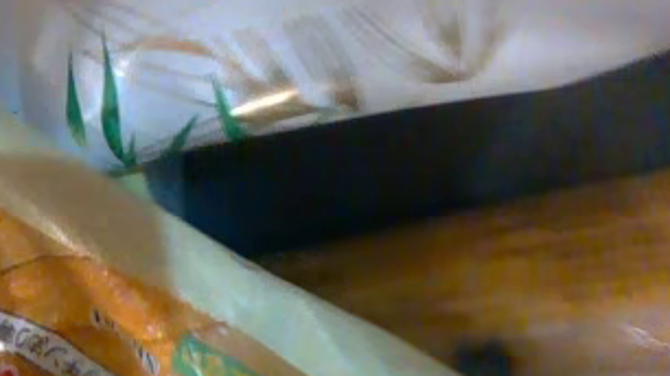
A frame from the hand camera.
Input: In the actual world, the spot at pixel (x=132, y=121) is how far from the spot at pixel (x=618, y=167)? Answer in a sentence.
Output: I'd say 8.6 cm.
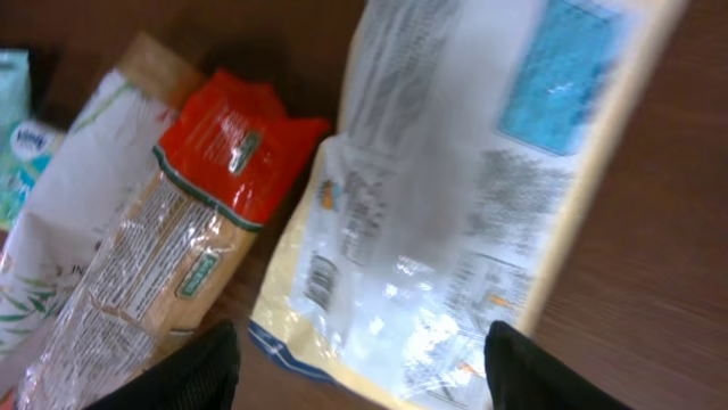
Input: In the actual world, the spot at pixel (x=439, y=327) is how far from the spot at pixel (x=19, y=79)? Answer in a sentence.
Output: I'd say 33.9 cm.
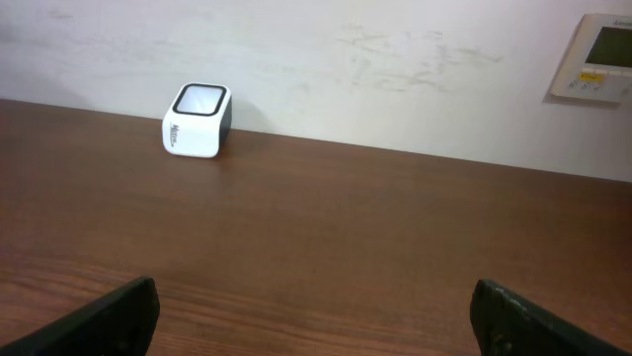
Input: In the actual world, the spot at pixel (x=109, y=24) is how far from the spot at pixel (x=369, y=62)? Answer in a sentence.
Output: I'd say 47.6 cm.
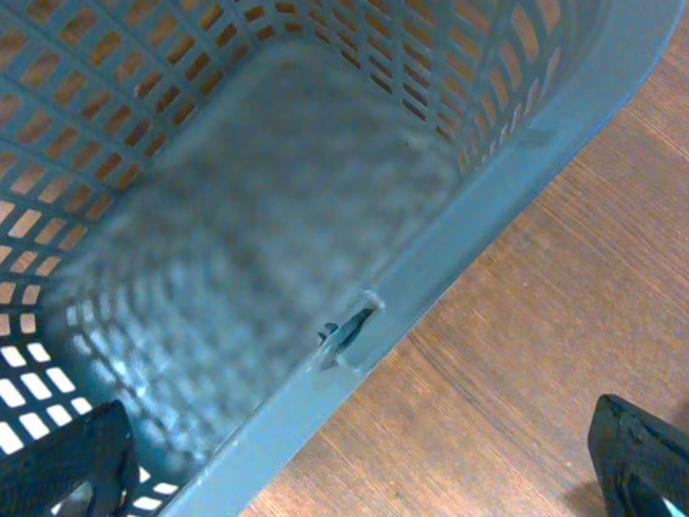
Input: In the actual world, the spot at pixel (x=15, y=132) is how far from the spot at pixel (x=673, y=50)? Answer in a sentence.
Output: I'd say 50.9 cm.
